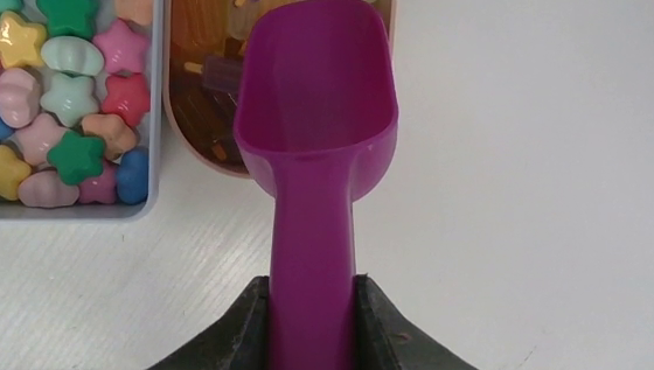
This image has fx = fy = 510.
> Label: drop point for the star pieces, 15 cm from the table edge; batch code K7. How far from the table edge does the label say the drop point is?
15 cm
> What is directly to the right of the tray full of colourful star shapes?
A brown container
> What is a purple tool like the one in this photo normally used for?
Scooping up loose items
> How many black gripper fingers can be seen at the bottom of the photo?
There are two black gripper fingers.
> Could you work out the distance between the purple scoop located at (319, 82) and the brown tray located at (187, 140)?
~7.0 cm
